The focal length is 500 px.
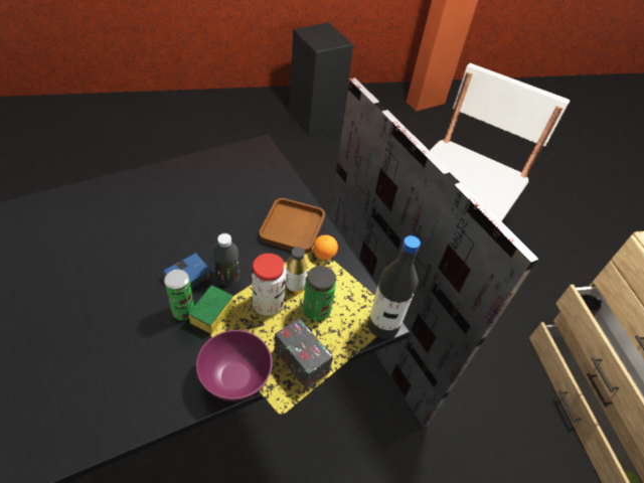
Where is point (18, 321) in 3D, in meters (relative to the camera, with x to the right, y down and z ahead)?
(-0.707, 0.187, 1.112)

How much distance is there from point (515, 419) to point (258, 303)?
1.386 metres

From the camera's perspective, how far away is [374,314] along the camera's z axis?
1.140 m

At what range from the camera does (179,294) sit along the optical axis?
107.9cm

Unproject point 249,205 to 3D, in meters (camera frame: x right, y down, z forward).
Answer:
(-0.211, -0.103, 1.429)

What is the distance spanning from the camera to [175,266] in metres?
1.225

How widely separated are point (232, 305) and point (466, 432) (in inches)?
49.09

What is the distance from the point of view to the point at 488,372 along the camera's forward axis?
7.105ft

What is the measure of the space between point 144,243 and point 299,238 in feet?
1.364

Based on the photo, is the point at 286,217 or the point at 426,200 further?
the point at 426,200

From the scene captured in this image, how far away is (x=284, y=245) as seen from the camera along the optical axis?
1.321 m

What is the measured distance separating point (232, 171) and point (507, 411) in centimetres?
145.2

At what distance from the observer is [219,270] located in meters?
1.192

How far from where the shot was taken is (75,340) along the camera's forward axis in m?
1.096

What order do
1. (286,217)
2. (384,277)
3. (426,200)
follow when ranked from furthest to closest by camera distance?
(426,200)
(286,217)
(384,277)

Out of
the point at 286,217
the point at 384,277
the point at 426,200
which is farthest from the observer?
the point at 426,200

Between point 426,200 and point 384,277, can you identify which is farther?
point 426,200

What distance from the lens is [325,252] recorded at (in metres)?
1.283

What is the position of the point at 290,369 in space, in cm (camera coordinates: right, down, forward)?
(-7.1, 28.3, 110.2)

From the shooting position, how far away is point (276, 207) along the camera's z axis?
1.428 metres

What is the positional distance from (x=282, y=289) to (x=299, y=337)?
0.122m

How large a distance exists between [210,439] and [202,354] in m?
0.965
